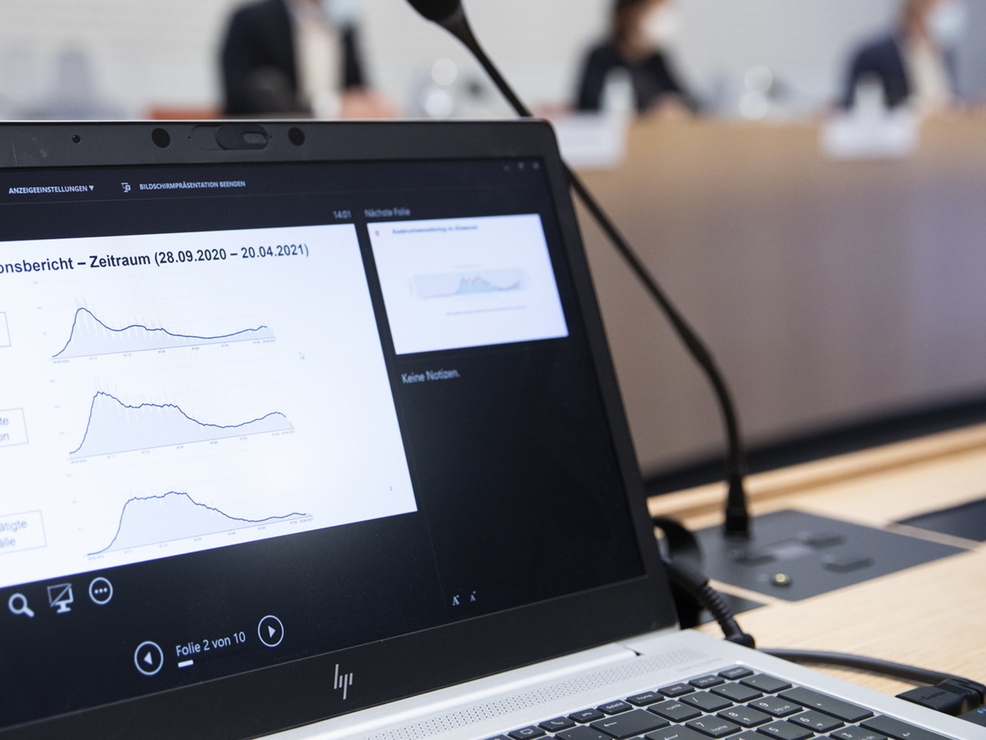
1. How far does the camera sit from the black microphone base at <809, 555>?
As far as I can tell, the black microphone base at <809, 555> is 78.5 cm from the camera.
2. Now find how far the black microphone base at <809, 555> is from the microphone stem at <659, 296>.
The distance separating the microphone stem at <659, 296> and the black microphone base at <809, 555> is roughly 16.2 cm.
3. is the microphone stem at <659, 296> closer than 170 cm to the camera
yes
4. What's the distance between the spot at pixel <277, 292> and the spot at pixel <192, 294>?
The 3D distance between the spot at pixel <277, 292> and the spot at pixel <192, 294> comes to 3.6 cm.
5. depth of the spot at pixel <277, 292>
The spot at pixel <277, 292> has a depth from the camera of 58.8 cm.
6. Report the depth value at the spot at pixel <434, 195>.
The z-distance from the camera to the spot at pixel <434, 195> is 63.9 cm.
